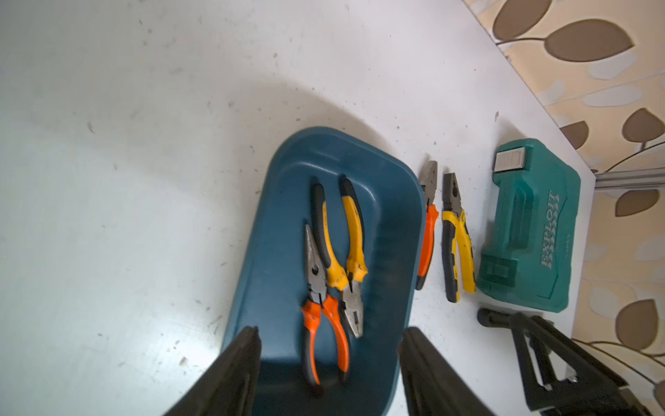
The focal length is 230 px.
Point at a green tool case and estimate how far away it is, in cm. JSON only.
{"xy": [525, 260], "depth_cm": 34.4}
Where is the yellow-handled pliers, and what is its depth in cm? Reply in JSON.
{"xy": [455, 239], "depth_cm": 33.7}
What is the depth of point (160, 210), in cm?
19.3
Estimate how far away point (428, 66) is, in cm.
33.3
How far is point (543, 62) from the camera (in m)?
0.43
